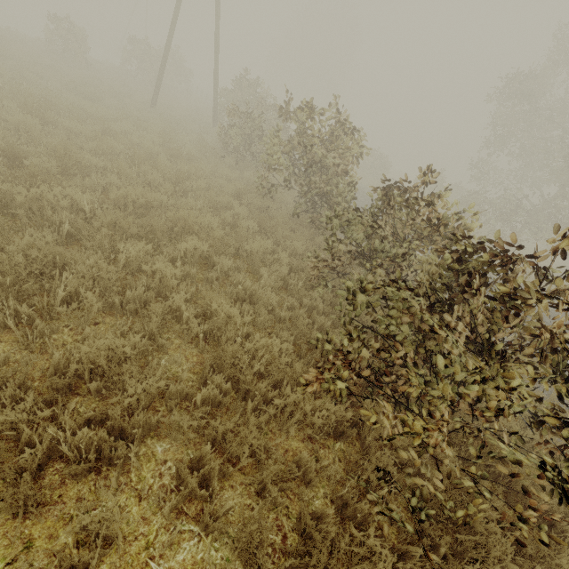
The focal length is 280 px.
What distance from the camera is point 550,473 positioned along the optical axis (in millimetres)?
2100

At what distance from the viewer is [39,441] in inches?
90.3

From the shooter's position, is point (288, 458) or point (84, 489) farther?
point (288, 458)

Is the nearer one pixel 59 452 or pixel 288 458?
pixel 59 452

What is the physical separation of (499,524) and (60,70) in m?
21.7

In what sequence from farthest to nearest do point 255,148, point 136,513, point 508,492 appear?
point 255,148, point 508,492, point 136,513

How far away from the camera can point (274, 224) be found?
24.4 ft

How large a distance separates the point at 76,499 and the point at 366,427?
290 cm

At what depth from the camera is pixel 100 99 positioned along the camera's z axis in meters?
12.1

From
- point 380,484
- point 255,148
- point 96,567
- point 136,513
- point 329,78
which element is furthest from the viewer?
point 329,78

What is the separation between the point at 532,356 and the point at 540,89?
1014 inches

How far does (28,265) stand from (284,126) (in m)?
14.3

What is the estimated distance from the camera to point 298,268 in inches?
255

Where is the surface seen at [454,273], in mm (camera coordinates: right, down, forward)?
(1696, -111, 2834)

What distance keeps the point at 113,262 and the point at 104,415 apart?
2795 millimetres

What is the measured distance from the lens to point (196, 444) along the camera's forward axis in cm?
291

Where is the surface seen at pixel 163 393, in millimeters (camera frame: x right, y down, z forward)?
(-1371, 1231, 3215)

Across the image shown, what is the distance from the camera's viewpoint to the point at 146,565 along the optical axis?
2.10 metres

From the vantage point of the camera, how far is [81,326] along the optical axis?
3.47 metres

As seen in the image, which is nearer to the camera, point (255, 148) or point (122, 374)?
point (122, 374)

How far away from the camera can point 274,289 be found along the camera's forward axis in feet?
18.0

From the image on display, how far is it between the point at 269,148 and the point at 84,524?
8.11 meters

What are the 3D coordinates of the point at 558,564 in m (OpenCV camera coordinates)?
(2.75, 2.81, 2.85)
